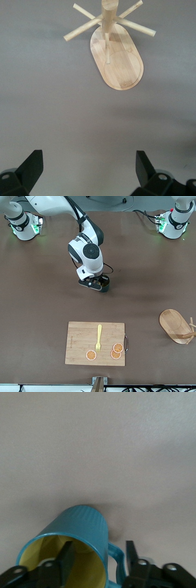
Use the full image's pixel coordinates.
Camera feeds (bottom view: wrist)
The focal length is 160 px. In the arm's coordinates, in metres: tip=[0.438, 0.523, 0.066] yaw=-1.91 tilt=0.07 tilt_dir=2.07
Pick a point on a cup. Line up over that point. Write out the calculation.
Cup: pixel (82, 530)
Going straight down, the gripper lands at: (103, 526)
Error right in the image ~ -0.013 m
Error up in the image ~ 0.027 m (measured parallel to the ground, though from here the point appears below the landing spot)
Image right, in the arm's axes = (cos(yaw), sin(yaw)) = (cos(-1.91), sin(-1.91)) = (-0.333, -0.943)
Image up, in the arm's axes = (-sin(yaw), cos(yaw)) = (0.943, -0.333)
Move = error right * image right + error up * image up = -0.013 * (-0.333, -0.943) + 0.027 * (0.943, -0.333) = (0.030, 0.003) m
New position = tip + move = (0.438, 0.523) + (0.030, 0.003) = (0.468, 0.526) m
Distance to move = sqrt(0.030**2 + 0.003**2) = 0.030 m
Lined up before the move (within 0.02 m)? 0.030 >= 0.02, so no
